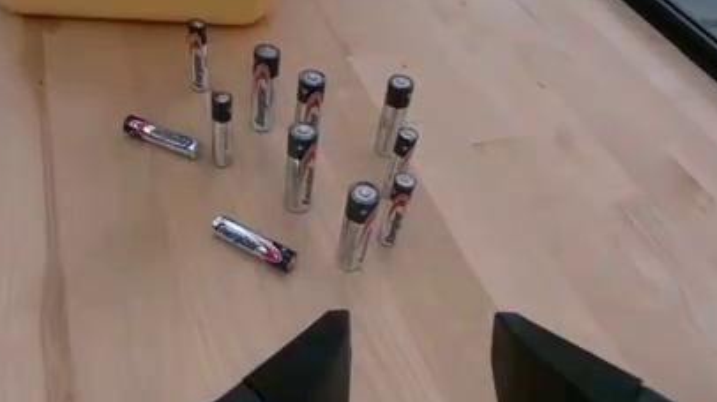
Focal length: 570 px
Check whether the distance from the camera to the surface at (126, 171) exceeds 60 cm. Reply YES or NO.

NO.

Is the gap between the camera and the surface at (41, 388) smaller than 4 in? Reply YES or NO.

NO.

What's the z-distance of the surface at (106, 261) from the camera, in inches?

It's about 10.1 in away.

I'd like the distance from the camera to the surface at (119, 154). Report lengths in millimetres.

Maybe 303 mm.

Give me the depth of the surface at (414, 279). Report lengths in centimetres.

Around 27.7 cm.

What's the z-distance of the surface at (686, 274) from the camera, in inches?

Close to 12.1 in.

